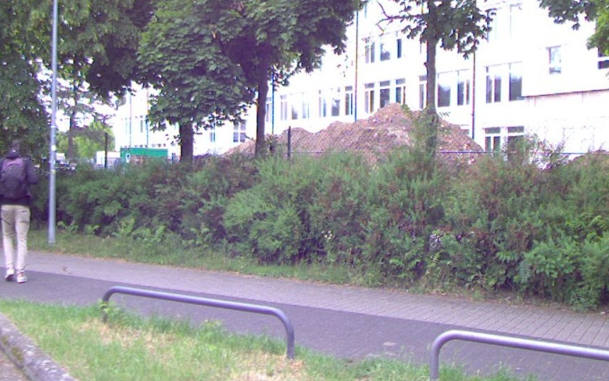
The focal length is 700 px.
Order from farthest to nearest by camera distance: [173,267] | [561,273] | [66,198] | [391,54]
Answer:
[391,54] → [66,198] → [173,267] → [561,273]

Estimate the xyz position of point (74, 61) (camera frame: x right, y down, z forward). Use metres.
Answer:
(-6.48, -3.47, 19.14)

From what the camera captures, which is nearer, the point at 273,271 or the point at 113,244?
the point at 273,271

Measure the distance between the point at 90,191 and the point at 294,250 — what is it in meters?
4.82

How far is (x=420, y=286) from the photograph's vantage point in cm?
888

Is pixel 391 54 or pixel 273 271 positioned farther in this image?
pixel 391 54

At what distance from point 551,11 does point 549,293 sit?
11.6ft

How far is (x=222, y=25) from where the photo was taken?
37.7ft

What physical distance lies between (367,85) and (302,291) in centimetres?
5420

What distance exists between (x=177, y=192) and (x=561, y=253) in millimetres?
6716

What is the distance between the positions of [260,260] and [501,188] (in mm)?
3474

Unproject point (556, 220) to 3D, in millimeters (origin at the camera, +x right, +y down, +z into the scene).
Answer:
(3013, 341, 8619)

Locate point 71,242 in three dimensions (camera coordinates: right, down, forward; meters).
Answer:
(-4.04, 0.87, 11.85)

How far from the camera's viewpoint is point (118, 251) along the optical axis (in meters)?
11.2

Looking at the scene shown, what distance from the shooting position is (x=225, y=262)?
10.3m

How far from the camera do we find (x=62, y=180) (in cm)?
1479

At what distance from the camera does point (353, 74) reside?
61.7m

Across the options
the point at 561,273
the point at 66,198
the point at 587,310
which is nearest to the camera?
the point at 587,310

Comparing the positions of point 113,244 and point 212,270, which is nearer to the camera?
point 212,270

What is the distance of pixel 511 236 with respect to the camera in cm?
860

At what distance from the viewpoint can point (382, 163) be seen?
9.92 m

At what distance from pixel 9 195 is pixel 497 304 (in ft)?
19.6

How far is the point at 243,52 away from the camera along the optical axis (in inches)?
717
